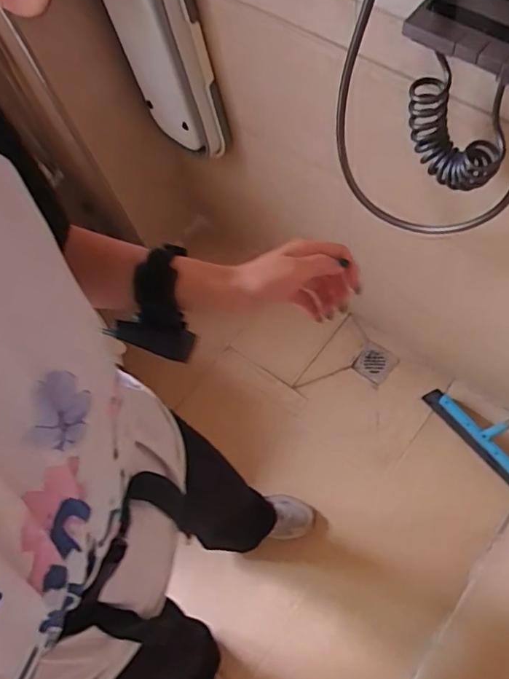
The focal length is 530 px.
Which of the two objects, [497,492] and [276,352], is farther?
[276,352]

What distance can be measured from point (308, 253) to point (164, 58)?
725 millimetres

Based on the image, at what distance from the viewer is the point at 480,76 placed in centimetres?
69.9

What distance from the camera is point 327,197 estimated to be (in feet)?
3.79

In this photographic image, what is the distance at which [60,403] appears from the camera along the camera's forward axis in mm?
288

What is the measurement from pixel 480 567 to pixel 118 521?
109.9cm

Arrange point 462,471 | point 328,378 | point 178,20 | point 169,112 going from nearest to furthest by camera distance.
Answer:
point 178,20 < point 169,112 < point 462,471 < point 328,378

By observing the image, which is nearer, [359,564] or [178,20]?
[178,20]

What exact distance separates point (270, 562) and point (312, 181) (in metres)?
0.90

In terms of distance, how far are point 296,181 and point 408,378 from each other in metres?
0.62

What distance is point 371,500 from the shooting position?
1.32 meters

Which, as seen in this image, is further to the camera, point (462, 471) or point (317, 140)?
point (462, 471)

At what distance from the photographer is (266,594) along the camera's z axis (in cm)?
125.2

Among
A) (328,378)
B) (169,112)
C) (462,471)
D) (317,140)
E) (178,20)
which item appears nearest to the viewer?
(178,20)

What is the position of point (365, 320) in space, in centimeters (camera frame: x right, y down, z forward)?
(31.7, -5.2, 148.2)

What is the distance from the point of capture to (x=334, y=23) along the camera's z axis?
786 mm

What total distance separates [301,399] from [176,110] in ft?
2.48

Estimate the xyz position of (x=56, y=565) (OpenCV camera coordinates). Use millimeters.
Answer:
(-108, 125, 298)

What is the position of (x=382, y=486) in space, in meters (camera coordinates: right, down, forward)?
(0.331, 0.379, 1.330)

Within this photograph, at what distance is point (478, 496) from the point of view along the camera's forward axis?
1272 millimetres

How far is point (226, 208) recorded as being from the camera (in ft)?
4.32

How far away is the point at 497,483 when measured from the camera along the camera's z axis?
4.148 feet

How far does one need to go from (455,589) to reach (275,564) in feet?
1.42
